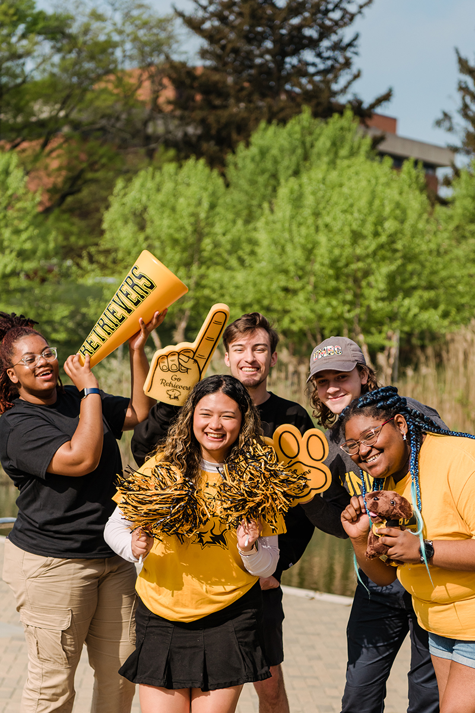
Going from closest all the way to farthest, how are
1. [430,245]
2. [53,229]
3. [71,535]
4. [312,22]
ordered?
[71,535], [430,245], [53,229], [312,22]

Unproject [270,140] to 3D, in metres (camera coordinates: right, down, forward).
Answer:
(1.23, -8.04, 24.92)

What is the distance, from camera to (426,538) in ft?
7.46

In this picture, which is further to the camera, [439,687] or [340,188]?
[340,188]

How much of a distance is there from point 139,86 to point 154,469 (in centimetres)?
3026

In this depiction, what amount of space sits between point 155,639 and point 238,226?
2089 centimetres

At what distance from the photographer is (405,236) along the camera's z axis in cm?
1714

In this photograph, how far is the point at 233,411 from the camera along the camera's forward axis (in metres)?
2.48

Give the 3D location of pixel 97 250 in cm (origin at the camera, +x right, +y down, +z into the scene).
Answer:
(-565, -428, 2705)

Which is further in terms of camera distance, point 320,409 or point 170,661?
point 320,409

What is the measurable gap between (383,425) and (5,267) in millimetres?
18451

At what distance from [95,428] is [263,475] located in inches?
30.8

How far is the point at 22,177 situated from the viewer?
1989 cm

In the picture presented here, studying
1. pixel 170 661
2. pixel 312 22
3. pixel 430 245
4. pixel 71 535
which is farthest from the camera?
pixel 312 22

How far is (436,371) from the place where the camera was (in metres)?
11.3

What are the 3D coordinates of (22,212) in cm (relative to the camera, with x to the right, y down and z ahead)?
(-629, -421, 1955)

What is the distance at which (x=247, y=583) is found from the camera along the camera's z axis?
2420 millimetres

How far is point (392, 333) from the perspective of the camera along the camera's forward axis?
18.3 m

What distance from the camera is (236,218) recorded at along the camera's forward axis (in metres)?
24.7

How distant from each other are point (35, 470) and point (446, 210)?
23.0 meters

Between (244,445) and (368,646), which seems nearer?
(244,445)

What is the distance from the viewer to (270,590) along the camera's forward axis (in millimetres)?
2994

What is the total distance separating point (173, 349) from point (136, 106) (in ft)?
96.2
